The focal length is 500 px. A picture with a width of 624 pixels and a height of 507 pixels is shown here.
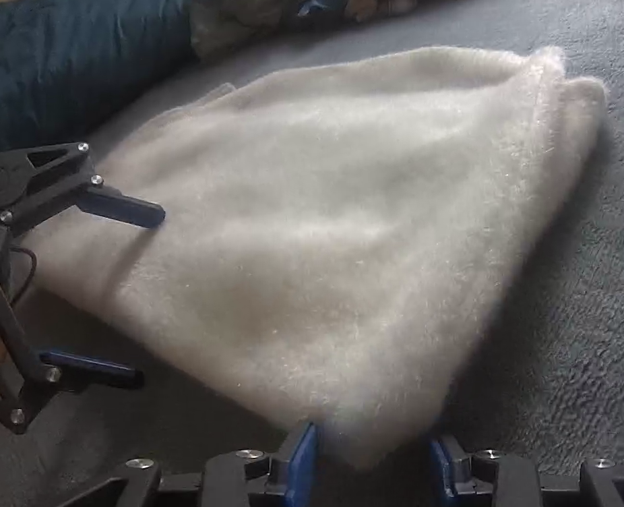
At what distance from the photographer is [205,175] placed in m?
0.343

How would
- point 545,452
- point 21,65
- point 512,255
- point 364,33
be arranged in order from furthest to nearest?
1. point 21,65
2. point 364,33
3. point 512,255
4. point 545,452

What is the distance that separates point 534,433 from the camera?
14.2cm

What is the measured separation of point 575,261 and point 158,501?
178 mm

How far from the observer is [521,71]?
272mm

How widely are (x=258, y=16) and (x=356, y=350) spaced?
2.514ft

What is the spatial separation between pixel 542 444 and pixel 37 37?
1.047m

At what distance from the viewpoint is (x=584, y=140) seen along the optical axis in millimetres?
223

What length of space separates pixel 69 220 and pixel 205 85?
37.7cm

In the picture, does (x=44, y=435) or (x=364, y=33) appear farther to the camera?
(x=364, y=33)

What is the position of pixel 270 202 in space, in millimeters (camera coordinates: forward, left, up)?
(271, 23, 28)

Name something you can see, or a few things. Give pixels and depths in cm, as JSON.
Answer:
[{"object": "dark blue duvet", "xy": [38, 38], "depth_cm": 82.0}]

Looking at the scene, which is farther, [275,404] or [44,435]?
[44,435]

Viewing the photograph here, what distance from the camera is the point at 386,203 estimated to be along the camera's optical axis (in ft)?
0.734

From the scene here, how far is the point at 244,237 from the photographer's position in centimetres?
25.0

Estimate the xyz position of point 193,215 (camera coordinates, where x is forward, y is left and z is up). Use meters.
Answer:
(0.302, 0.073, 0.024)

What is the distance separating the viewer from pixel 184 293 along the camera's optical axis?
0.247m

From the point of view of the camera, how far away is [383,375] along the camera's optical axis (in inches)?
5.81
